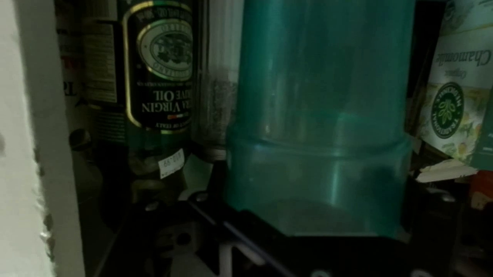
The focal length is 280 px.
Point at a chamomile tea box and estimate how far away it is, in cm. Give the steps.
Location: (456, 116)
Edges: (455, 32), (455, 158)
Size in the image = 158 - 32 = 126 px
Real size ≈ 8.9 cm
Depth = focal length × real size / size in the image = 280 × 8.9 / 126 = 19.8 cm
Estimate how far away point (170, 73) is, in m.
0.171
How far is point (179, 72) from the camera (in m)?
0.177
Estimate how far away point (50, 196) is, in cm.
11.8
